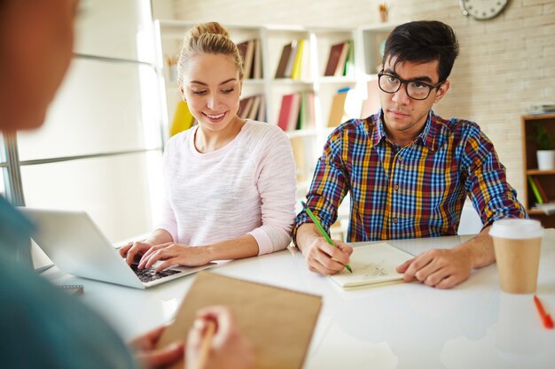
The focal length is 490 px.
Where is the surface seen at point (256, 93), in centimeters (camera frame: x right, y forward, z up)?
(-17, 404, 76)

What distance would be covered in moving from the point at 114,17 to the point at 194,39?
284cm

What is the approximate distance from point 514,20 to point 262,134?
11.0 feet

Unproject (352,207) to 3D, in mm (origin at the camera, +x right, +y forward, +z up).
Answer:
(285, 1853, -88)

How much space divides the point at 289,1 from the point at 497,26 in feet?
6.46

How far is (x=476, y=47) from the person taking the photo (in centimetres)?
421

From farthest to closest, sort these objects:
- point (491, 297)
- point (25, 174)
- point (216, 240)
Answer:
point (25, 174), point (216, 240), point (491, 297)

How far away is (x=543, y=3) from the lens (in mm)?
3926

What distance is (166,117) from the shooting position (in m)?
3.79

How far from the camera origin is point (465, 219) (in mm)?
1871

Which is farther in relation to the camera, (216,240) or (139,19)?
(139,19)

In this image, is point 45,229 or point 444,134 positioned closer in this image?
point 45,229

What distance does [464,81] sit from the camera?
14.1 ft

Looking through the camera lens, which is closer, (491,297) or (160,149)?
(491,297)

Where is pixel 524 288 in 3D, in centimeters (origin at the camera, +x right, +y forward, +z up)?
(54, 106, -23)

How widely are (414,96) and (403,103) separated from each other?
0.15 feet

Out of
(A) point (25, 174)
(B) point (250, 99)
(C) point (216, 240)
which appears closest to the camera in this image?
(C) point (216, 240)

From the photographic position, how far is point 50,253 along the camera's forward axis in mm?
1371

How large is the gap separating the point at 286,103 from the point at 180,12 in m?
2.10

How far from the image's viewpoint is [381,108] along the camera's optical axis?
1.79m

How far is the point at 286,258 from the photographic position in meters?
1.46

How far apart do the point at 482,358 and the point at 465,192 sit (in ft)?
3.51

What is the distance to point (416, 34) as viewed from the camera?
5.33 feet
